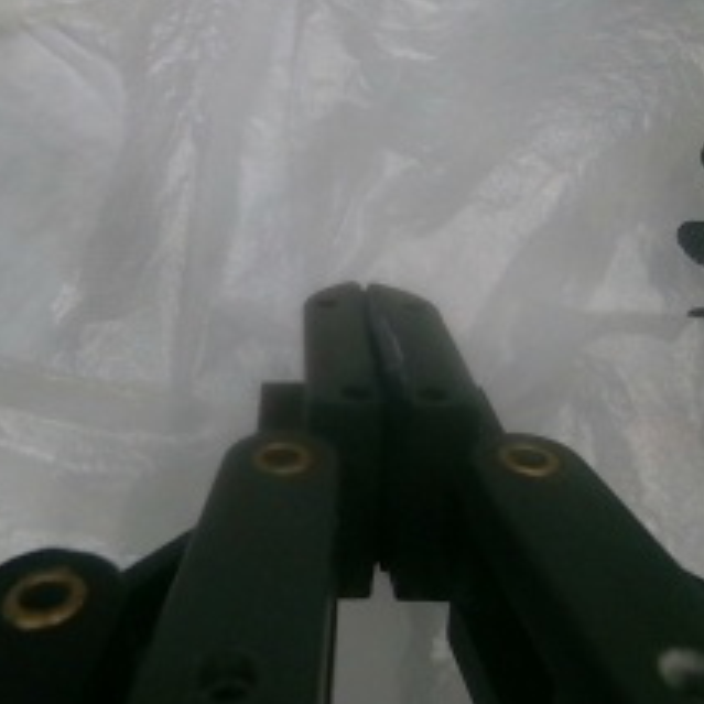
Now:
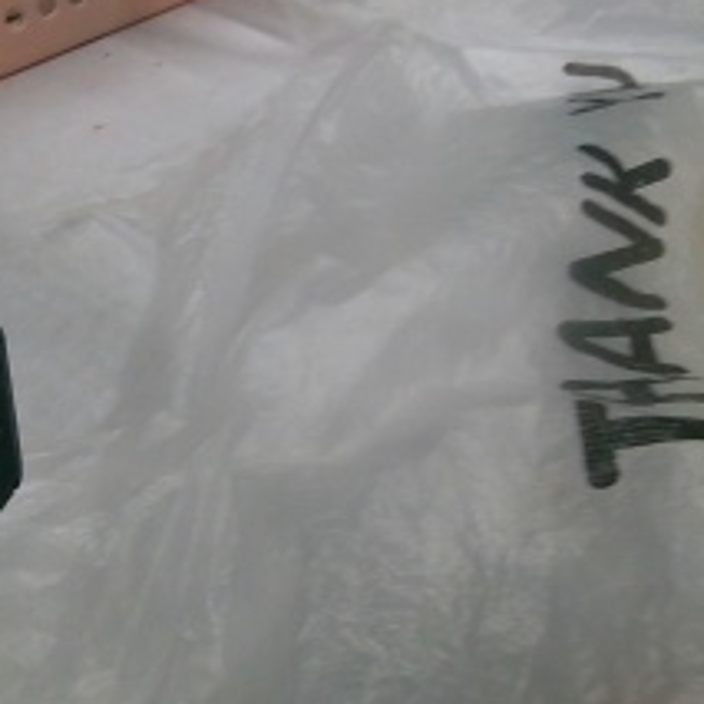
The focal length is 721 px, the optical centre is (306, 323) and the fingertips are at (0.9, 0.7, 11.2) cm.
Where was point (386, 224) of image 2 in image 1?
[456, 91]
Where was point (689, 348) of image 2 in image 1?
out of view
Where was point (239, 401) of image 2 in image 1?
[272, 312]
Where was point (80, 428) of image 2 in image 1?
[39, 319]
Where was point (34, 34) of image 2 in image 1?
out of view
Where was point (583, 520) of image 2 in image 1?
out of view
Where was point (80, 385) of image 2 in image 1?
[39, 253]
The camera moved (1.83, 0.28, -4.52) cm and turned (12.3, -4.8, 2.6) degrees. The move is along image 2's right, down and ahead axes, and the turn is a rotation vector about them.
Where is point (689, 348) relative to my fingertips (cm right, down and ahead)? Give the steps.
In image 1: out of view, so can't triangulate
Depth ~ 17.0 cm
Right of the camera = (x - centre x) * depth / focal length = (689 - 306) * 17.0 / 721 = 9.0 cm
Down from the camera = (y - centre y) * depth / focal length = (348 - 323) * 17.0 / 721 = 0.6 cm
Offset = (right, down, depth) - fingertips = (9.0, 0.6, 17.0) - (0.9, 0.7, 11.2) = (8.1, -0.1, 5.8) cm
Between the fingers? no
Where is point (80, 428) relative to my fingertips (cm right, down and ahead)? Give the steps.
In image 1: (39, 319)
Lens distortion: small
Corrected for the turn = (39, 319) rotated by (-12.3, 4.8, -2.6) degrees = (104, 485)
Parallax in y = 485 - 428 = 57 px
Pixels from centre = 485 - 323 = 162 px
Depth = (focal length * move down - pixels from centre * move ahead) / parallax = (721 * 0.28 - 162 * (-4.52)) / 57 = (201.88 - (-732.24)) / 57 = 934.12 / 57 = 16.4 cm
Right of the camera = (x - centre x) * depth / focal length = (80 - 306) * 16.4 / 721 = -5.1 cm
Down from the camera = (y - centre y) * depth / focal length = (428 - 323) * 16.4 / 721 = 2.4 cm
Offset = (right, down, depth) - fingertips = (-5.1, 2.4, 16.4) - (0.9, 0.7, 11.2) = (-6.0, 1.7, 5.2) cm
Between the fingers? no
